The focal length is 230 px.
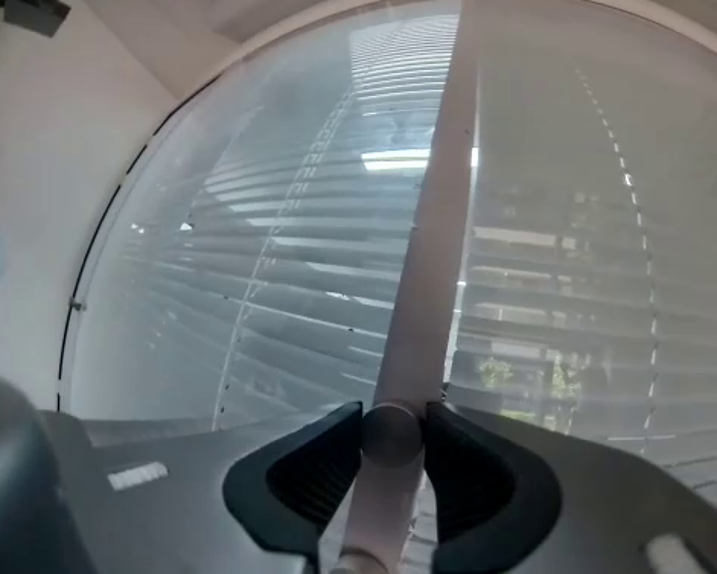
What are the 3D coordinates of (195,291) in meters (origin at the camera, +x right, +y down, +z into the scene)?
(-0.203, 0.005, 0.265)

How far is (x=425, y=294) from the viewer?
0.12m

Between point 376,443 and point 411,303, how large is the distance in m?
0.07

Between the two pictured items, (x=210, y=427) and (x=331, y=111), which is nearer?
(x=210, y=427)

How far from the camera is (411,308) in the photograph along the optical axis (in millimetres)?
116

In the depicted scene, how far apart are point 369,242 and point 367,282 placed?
0.110 ft

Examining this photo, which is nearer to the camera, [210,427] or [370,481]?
[370,481]

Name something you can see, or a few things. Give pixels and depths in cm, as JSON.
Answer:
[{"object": "small round knob", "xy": [388, 434], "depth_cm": 9.9}]

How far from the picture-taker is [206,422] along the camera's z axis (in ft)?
0.64

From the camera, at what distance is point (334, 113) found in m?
0.28

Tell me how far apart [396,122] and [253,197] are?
19.4 centimetres

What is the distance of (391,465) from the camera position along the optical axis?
0.315 feet

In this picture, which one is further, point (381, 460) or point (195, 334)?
point (195, 334)

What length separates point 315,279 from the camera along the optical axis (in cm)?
18.9

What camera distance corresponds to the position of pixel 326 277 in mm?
186

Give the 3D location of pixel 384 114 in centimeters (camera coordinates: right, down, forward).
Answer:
(2.5, -20.8, 24.0)

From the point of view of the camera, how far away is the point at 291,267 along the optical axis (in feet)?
0.67

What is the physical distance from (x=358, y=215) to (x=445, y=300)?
0.12 metres
